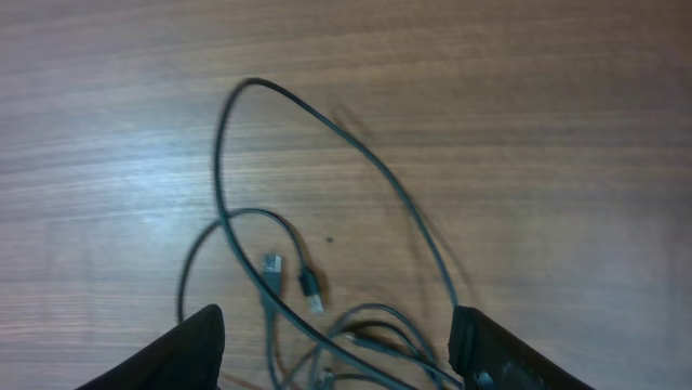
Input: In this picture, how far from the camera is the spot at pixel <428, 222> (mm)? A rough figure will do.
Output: approximately 259mm
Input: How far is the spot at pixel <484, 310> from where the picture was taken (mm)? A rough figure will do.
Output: approximately 249mm
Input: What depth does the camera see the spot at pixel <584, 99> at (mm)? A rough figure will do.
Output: approximately 252mm
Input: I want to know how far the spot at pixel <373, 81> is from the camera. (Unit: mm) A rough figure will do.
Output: approximately 273mm
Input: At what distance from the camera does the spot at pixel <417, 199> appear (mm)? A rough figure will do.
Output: approximately 261mm
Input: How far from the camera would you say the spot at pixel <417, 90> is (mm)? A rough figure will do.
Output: approximately 268mm
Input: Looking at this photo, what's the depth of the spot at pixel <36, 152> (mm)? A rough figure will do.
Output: approximately 308mm
